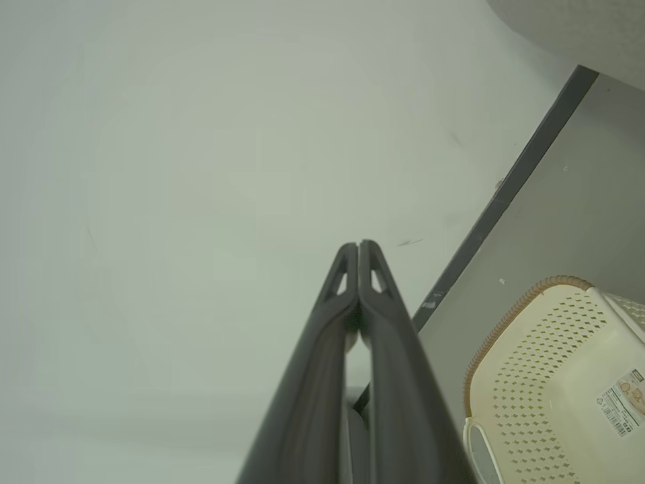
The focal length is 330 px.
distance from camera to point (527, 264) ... 57.7 cm
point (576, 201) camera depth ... 49.7 cm
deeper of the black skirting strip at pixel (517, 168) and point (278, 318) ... point (278, 318)
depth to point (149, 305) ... 71.3 cm
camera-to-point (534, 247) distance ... 56.7 cm
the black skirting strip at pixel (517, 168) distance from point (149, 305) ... 78.5 cm
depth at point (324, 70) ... 47.3 cm
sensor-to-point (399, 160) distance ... 57.9 cm
